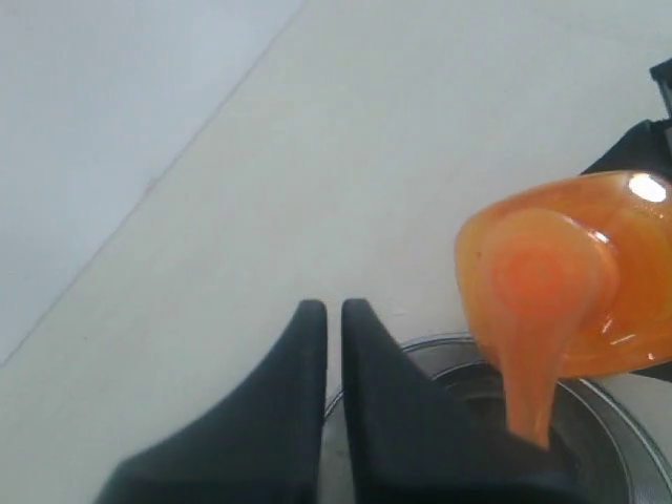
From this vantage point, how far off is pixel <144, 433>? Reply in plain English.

Roughly 44.5 centimeters.

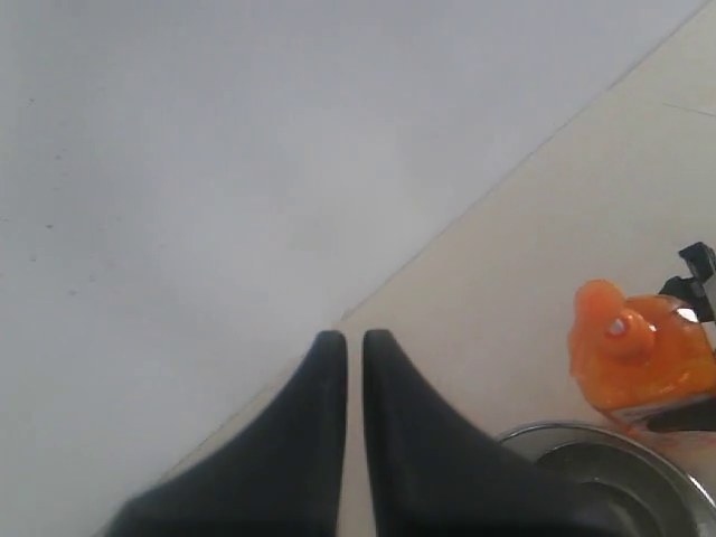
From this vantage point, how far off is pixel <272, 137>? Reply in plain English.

Roughly 52.9 centimeters.

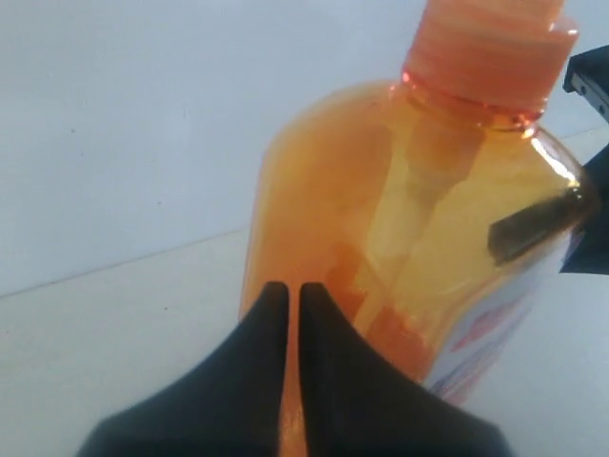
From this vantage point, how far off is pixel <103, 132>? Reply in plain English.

Roughly 27.8 centimeters.

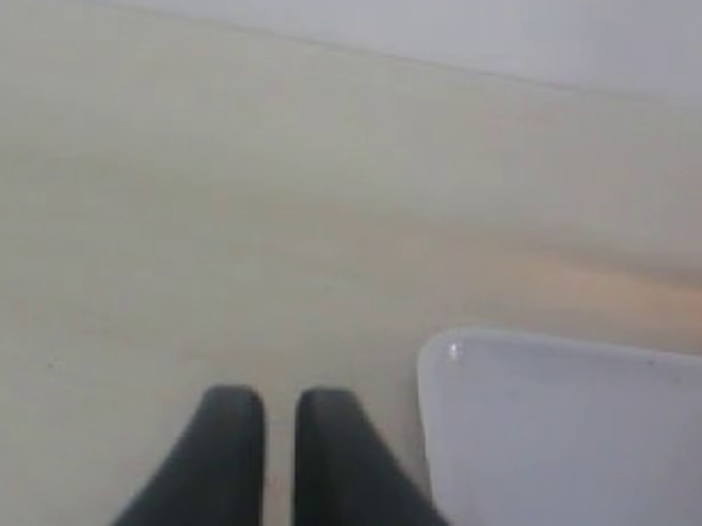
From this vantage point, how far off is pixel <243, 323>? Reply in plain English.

Roughly 43.5 centimeters.

